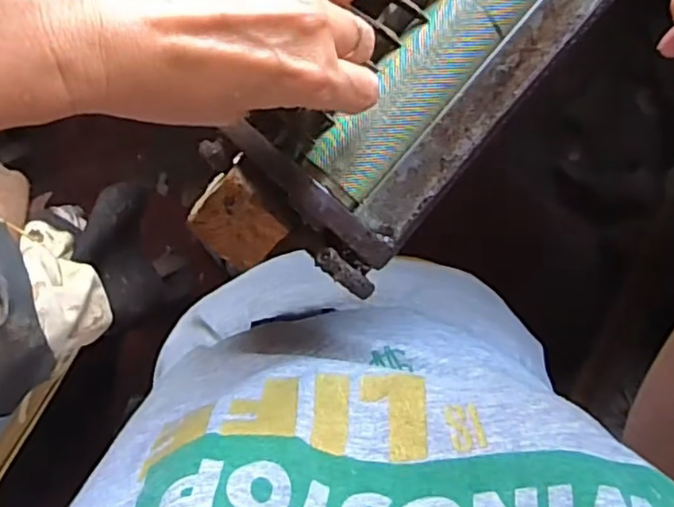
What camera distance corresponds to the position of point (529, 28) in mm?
296

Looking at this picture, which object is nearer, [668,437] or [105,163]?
[668,437]

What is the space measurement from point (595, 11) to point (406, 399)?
205mm

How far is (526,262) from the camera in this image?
129.2 cm

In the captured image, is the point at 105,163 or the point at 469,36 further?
the point at 105,163

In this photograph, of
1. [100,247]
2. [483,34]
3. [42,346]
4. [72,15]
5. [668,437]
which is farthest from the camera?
[100,247]

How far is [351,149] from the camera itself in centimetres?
29.0

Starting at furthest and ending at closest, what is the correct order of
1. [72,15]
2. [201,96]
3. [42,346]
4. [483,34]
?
[42,346] > [483,34] > [201,96] > [72,15]

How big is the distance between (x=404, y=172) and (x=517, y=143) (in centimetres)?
92.9

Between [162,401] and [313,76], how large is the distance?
7.66 inches

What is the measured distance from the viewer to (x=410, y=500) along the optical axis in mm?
260

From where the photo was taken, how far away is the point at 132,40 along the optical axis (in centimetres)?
18.6

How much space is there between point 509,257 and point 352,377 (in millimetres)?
1052

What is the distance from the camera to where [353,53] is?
9.83 inches

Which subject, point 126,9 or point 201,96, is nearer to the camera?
point 126,9

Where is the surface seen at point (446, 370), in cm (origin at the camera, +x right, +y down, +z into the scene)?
(5.5, 5.9, 31.9)

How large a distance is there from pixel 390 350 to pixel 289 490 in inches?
4.27

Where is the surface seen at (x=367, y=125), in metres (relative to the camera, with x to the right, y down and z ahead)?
(0.014, -0.059, 0.291)

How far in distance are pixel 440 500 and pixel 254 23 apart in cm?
19.5

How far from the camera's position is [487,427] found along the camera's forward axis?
27.4 cm

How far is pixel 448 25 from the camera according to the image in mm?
290

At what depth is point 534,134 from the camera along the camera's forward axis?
44.63 inches

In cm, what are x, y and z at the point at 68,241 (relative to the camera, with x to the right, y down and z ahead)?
(-27.9, -1.3, 65.3)
